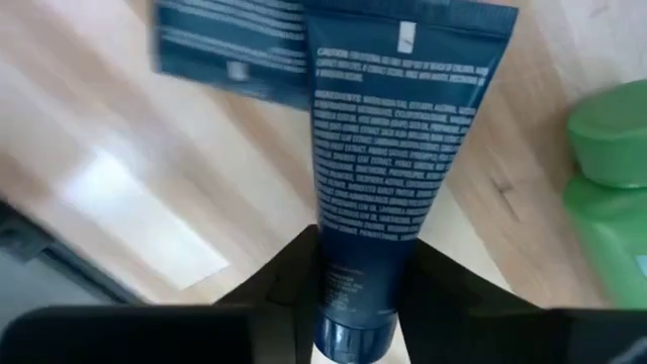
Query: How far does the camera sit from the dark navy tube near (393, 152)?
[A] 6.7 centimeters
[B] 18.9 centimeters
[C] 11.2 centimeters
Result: [A]
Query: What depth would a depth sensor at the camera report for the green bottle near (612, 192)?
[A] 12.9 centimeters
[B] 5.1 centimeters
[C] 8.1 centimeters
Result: [C]
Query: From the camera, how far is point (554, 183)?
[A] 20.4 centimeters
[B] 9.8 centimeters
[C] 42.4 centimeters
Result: [B]
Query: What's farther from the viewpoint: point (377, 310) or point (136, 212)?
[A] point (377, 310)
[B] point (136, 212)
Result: [B]
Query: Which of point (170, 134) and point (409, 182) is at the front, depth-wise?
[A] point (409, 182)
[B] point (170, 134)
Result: [A]
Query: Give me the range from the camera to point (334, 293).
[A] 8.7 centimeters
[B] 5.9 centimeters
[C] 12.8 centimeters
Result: [A]
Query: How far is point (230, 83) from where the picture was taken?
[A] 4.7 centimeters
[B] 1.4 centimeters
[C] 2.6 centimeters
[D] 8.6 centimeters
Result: [D]
